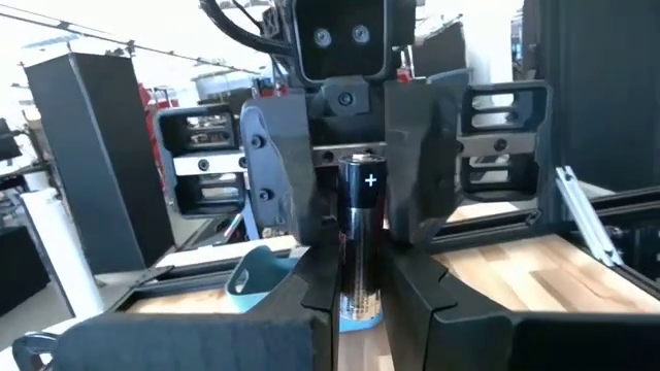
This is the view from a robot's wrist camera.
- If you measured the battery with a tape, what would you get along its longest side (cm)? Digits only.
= 5.0
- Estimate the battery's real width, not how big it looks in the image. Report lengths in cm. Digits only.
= 1.2
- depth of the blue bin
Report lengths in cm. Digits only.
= 50.1
